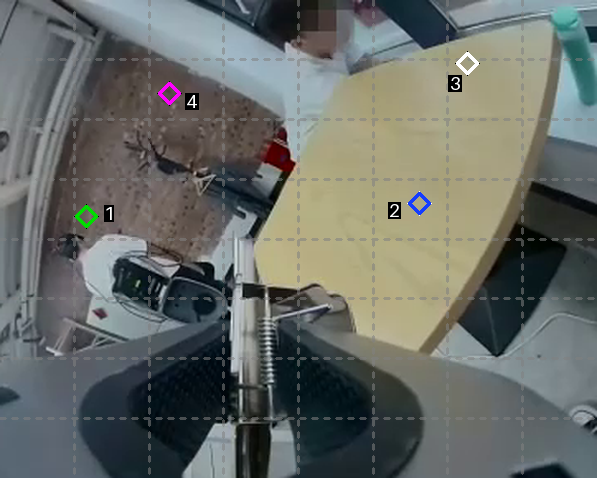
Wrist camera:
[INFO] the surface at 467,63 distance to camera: 0.9 feet
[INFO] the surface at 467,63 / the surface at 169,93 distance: 9.0 feet
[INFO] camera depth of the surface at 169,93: 6.9 feet
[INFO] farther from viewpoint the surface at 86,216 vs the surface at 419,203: the surface at 86,216
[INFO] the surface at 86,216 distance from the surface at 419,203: 11.1 feet
